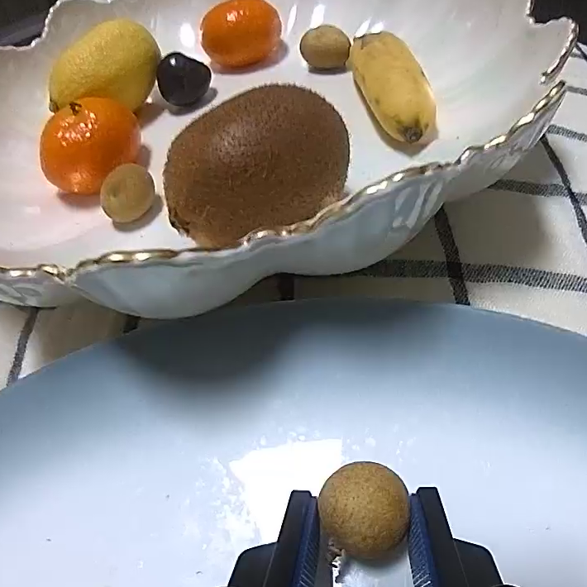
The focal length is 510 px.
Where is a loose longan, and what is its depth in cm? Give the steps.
Pixel: (362, 510)
Endpoints: (364, 461), (364, 560)
Size in pixels = 560 - 461 = 99 px
Actual size ≈ 2.4 cm
Distance from the camera = focal length * actual size / size in pixels = 510 * 2.4 / 99 = 12.4 cm
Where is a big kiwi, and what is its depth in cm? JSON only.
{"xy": [257, 163], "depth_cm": 13.7}
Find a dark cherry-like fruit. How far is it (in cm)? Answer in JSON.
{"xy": [183, 80], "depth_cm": 21.2}
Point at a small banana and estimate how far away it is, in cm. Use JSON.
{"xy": [392, 84], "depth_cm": 19.0}
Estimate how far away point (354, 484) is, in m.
0.12
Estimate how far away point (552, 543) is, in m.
0.13
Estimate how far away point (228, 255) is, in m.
0.11
